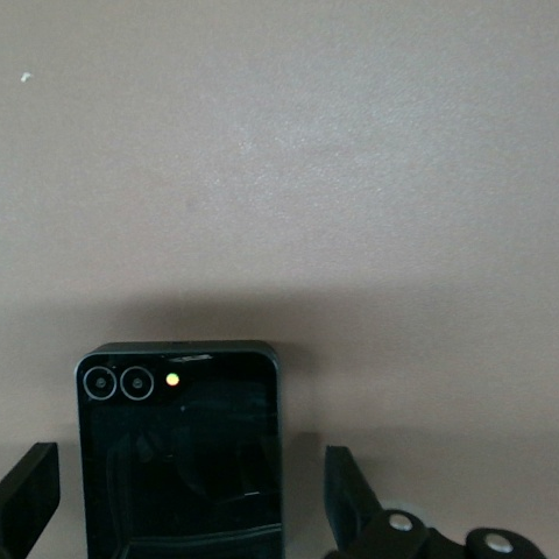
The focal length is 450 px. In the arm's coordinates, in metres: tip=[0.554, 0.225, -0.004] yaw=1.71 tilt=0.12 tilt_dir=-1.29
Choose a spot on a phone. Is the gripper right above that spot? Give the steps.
Phone: pixel (179, 416)
Spot straight below the gripper: (193, 455)
Error right in the image ≈ -0.001 m
Error up in the image ≈ 0.019 m
Image right, in the arm's axes = (cos(yaw), sin(yaw)) = (cos(1.71), sin(1.71)) = (-0.139, 0.990)
Image up, in the arm's axes = (-sin(yaw), cos(yaw)) = (-0.990, -0.139)
Move = error right · image right + error up · image up = -0.001 · (-0.139, 0.990) + 0.019 · (-0.990, -0.139) = (-0.019, -0.004) m
New position = tip + move = (0.554, 0.225) + (-0.019, -0.004) = (0.535, 0.221) m
Length of the move = √((-0.019)² + (-0.004)²) = 0.019 m
Lined up (within 0.02 m)? 0.019 < 0.02, so yes
